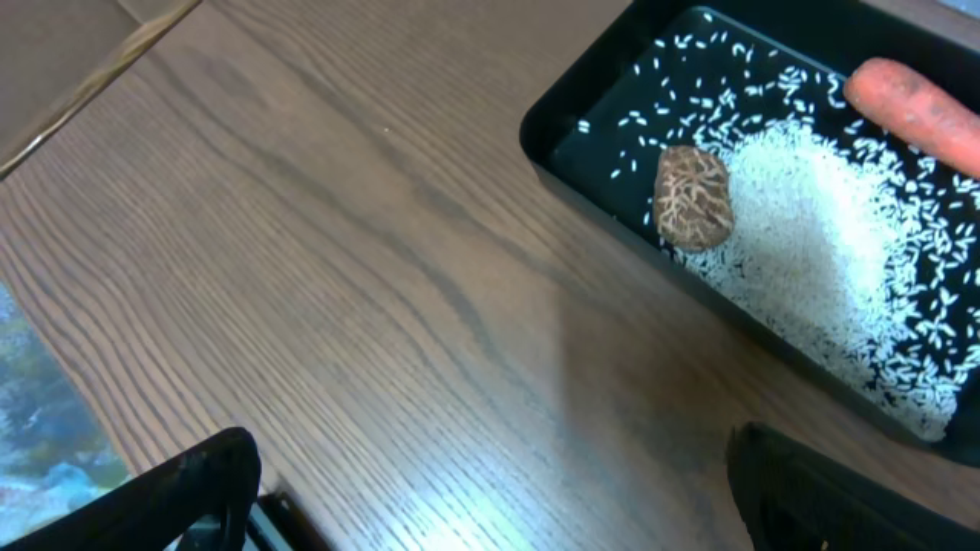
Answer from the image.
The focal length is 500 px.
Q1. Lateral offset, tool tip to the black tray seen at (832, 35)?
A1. Right 20 cm

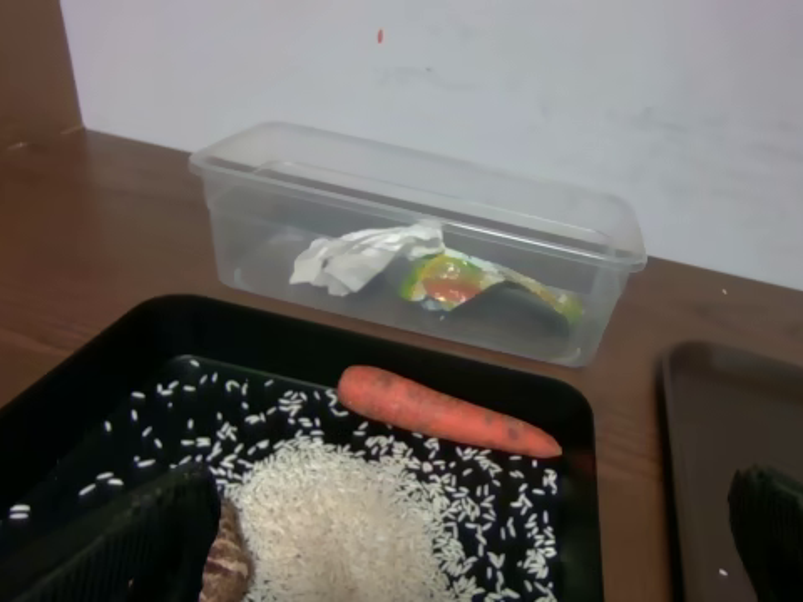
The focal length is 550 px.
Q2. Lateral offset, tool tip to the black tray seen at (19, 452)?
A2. Left 21 cm

